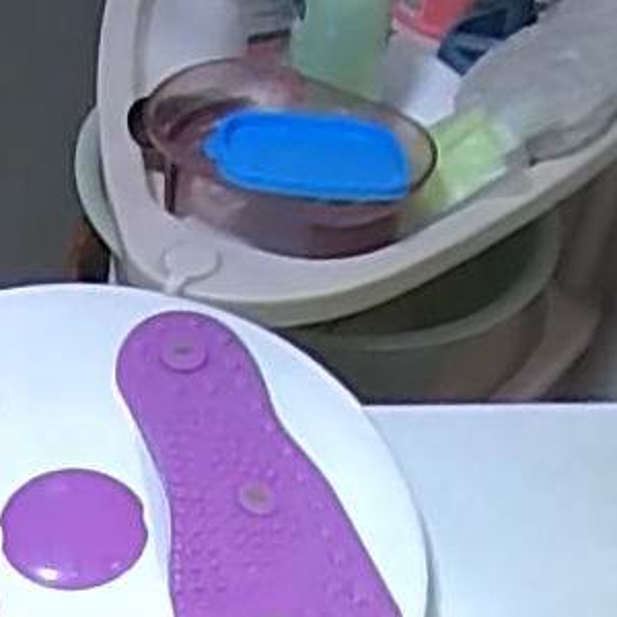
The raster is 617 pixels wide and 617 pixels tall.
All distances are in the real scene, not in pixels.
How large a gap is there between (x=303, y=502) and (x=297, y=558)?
2.6 centimetres

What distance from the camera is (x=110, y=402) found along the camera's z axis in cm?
51.0

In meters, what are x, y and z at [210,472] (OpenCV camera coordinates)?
(-0.037, 0.062, 0.480)

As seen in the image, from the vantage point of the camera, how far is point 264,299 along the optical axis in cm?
61.2

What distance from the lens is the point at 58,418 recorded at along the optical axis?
0.503 metres

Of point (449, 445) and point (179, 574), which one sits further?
point (449, 445)

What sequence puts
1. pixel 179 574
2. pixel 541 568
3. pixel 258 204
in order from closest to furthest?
pixel 179 574
pixel 541 568
pixel 258 204

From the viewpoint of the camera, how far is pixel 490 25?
0.810 m

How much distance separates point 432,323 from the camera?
750 millimetres

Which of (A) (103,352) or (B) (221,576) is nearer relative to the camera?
(B) (221,576)

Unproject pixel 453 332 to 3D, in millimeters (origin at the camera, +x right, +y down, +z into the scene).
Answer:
(85, 15, 761)

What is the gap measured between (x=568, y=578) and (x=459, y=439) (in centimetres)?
7.9

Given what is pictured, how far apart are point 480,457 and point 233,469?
0.127m

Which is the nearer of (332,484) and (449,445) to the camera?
(332,484)

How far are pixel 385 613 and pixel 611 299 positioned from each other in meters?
0.547

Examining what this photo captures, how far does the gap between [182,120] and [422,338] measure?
189 millimetres

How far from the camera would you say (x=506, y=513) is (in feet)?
1.766

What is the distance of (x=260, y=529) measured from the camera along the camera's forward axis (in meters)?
0.466

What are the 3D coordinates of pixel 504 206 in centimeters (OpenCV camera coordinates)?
(10.1, -5.2, 67.8)

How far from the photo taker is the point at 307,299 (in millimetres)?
623

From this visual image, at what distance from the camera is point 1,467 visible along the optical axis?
479mm

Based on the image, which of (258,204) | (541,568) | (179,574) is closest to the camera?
(179,574)
